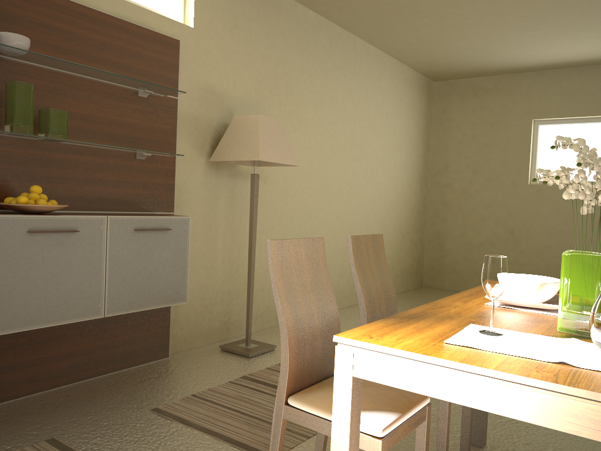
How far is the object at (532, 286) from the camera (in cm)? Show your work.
Edge pixels: (500, 275), (559, 279)
True size ≈ 23.4 cm
Size in the image = √((559 − 500)² + (279 − 275)²) = 59 px
Focal length ≈ 520 px
Depth = focal length × true size ÷ size in the image = 520 × 23.4 ÷ 59 = 206.2 cm
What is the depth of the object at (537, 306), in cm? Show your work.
Edge pixels: (486, 303), (558, 303)
True size ≈ 28.2 cm
Size in the image = 558 − 486 = 72 px
Depth = focal length × true size ÷ size in the image = 520 × 28.2 ÷ 72 = 203.7 cm
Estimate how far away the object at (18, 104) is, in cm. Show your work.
Edge pixels: (19, 81), (18, 132)
True size ≈ 26.1 cm
Size in the image = √((19 − 18)² + (132 − 81)²) = 51 px
Depth = focal length × true size ÷ size in the image = 520 × 26.1 ÷ 51 = 266.1 cm
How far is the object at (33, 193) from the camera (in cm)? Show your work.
Edge pixels: (3, 200), (57, 202)
True size ≈ 27.8 cm
Size in the image = √((57 − 3)² + (202 − 200)²) = 54 px
Depth = focal length × true size ÷ size in the image = 520 × 27.8 ÷ 54 = 267.7 cm
